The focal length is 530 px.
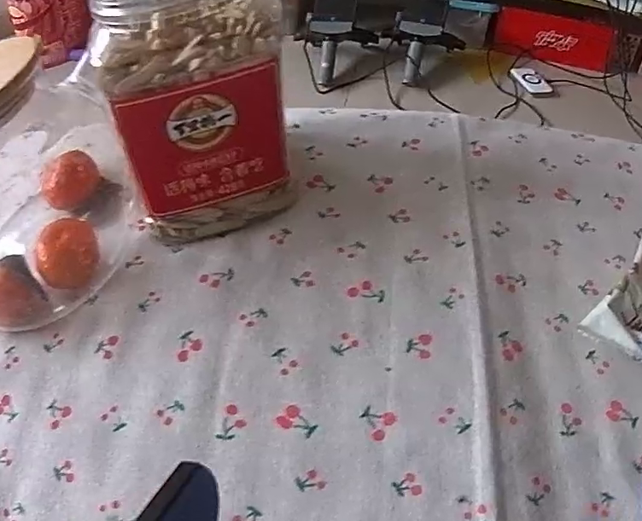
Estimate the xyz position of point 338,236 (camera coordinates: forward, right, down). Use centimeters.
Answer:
(28.7, 0.9, -1.3)

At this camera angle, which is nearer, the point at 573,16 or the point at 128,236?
the point at 128,236

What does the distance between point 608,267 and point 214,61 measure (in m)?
0.24

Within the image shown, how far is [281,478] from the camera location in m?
0.20

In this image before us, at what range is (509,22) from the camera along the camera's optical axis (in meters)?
1.01

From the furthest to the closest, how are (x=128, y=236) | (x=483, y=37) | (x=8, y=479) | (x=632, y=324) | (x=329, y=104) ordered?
(x=483, y=37)
(x=329, y=104)
(x=128, y=236)
(x=632, y=324)
(x=8, y=479)

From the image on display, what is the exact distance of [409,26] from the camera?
3.099ft

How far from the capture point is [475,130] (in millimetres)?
345

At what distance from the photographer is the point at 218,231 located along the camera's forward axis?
293 millimetres

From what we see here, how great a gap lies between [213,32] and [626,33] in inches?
45.34

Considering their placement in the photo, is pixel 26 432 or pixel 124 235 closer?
pixel 26 432

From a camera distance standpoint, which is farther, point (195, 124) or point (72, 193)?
point (72, 193)

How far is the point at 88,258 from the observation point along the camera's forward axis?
0.27 m

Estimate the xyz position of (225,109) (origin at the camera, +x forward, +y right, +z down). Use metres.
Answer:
(0.238, -0.046, -0.071)

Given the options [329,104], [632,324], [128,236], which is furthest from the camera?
[329,104]

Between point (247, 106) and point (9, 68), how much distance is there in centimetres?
12.2

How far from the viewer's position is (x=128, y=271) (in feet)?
0.92

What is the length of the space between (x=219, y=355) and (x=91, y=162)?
0.536 ft

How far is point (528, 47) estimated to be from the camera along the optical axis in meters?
1.04

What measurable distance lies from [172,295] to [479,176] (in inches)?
7.64

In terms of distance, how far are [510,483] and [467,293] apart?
0.324 feet

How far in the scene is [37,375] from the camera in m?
0.24

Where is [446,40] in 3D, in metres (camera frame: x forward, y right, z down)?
(1.000, 0.237, -0.461)
